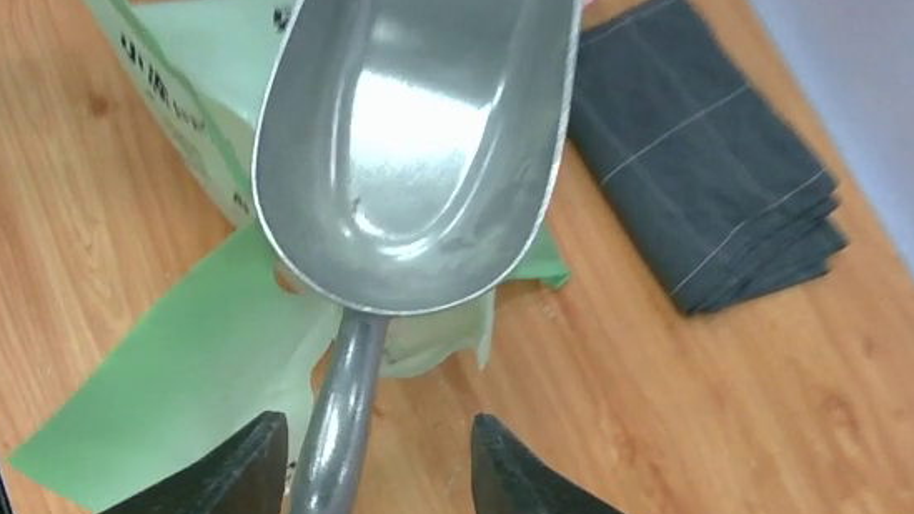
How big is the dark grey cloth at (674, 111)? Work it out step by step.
True span ~ 25.7 cm
Endpoints: (616, 16), (781, 288)
Span in pixels = sqrt((781 - 616)**2 + (288 - 16)**2) = 318 px
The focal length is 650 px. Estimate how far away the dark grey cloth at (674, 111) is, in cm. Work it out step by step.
Distance from the camera = focal length * true span / span in pixels = 650 * 25.7 / 318 = 52.5 cm
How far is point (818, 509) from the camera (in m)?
0.471
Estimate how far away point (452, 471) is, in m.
0.409
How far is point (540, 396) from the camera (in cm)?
44.0
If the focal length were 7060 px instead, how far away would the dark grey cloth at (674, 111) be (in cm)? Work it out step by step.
Distance from the camera = focal length * true span / span in pixels = 7060 * 25.7 / 318 = 570.6 cm
